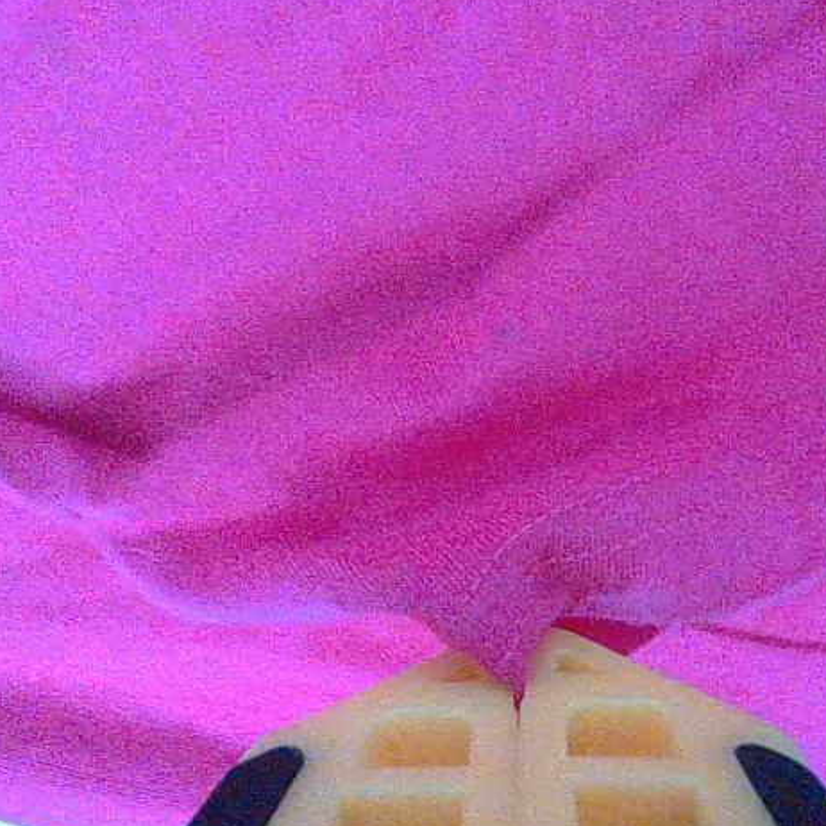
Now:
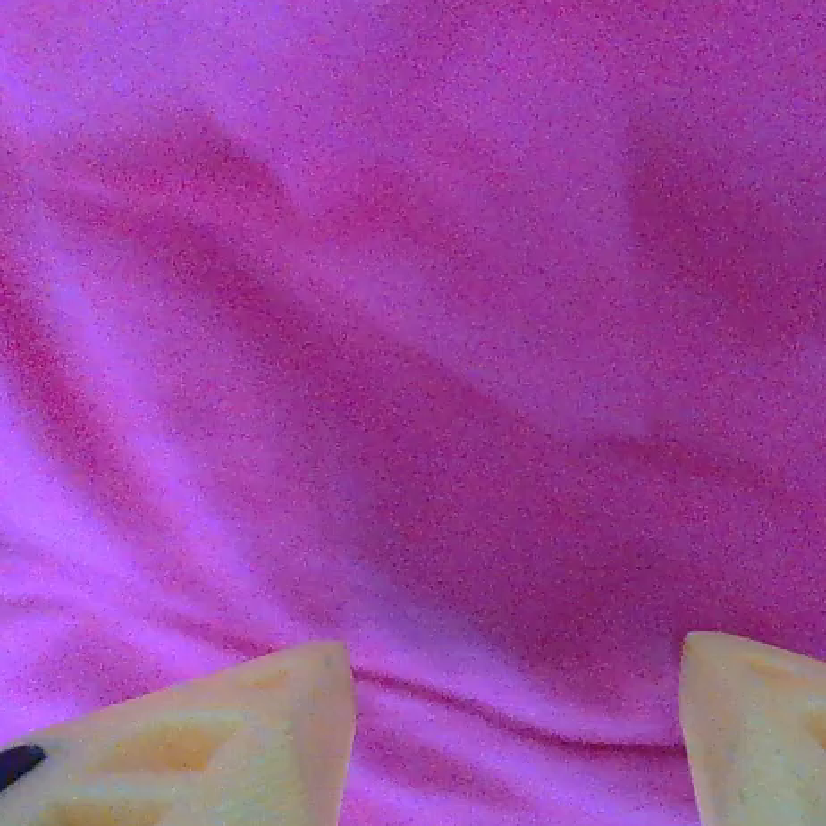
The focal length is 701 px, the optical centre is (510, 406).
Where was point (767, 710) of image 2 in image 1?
on the gripper
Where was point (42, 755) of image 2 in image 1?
on the gripper
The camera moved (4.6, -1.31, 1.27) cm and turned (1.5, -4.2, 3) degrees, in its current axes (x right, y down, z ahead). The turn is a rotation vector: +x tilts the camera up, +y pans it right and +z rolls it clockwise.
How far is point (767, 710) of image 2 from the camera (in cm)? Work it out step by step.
Match in image 1: it moves with the camera, so can't triangulate
Depth ≈ 6.9 cm
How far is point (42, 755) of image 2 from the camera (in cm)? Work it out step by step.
Match in image 1: it moves with the camera, so can't triangulate
Depth ≈ 6.4 cm
